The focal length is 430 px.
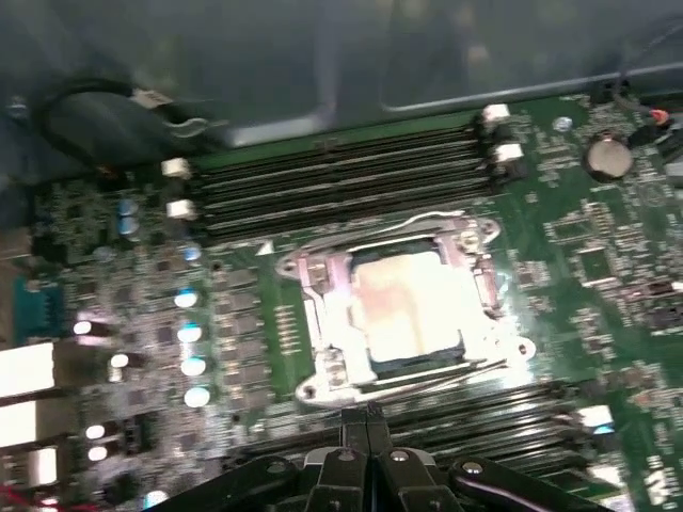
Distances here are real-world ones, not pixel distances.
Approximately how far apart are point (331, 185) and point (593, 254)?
0.415 ft

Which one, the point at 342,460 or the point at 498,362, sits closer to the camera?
the point at 342,460

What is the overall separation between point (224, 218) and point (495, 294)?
4.96 inches

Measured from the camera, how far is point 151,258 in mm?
192

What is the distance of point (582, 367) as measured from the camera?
183 mm

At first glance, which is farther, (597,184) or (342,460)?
(597,184)

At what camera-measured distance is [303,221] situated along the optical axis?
19.5 cm

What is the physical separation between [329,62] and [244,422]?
0.150 m

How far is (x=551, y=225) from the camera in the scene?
0.199 m

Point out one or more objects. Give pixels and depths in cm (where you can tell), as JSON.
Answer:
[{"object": "thin wire lever", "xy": [431, 214]}, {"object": "silvery cpu cover", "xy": [328, 309], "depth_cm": 18.4}]

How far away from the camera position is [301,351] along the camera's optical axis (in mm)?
183

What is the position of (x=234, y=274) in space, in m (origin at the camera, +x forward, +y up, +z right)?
(0.185, -0.006, -0.046)

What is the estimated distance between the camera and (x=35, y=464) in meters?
0.158

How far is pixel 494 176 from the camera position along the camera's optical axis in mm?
194

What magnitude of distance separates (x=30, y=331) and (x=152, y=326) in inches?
1.90

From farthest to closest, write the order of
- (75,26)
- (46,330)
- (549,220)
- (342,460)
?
(549,220) > (46,330) > (75,26) > (342,460)

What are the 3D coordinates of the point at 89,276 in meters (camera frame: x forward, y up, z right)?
(0.190, -0.007, -0.113)

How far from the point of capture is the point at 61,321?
18.4cm
